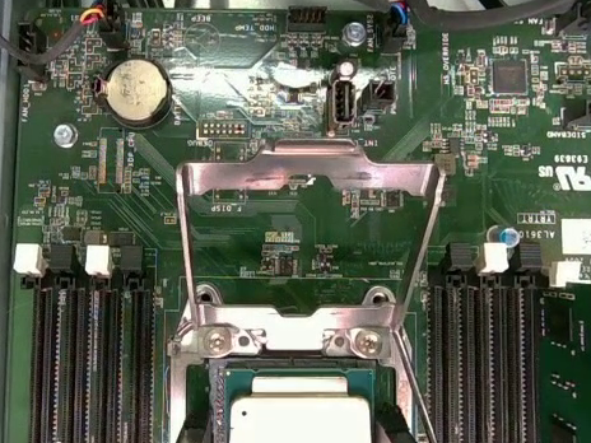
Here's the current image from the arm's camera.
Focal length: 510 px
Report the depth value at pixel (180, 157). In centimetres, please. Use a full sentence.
The image puts pixel (180, 157) at a depth of 16.2 centimetres.
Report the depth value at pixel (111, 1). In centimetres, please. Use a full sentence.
The image puts pixel (111, 1) at a depth of 14.8 centimetres.
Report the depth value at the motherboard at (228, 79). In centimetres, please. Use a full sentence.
The image puts the motherboard at (228, 79) at a depth of 16.5 centimetres.
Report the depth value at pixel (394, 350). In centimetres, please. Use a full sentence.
The image puts pixel (394, 350) at a depth of 16.1 centimetres.
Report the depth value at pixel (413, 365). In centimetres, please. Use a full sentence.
The image puts pixel (413, 365) at a depth of 16.3 centimetres.
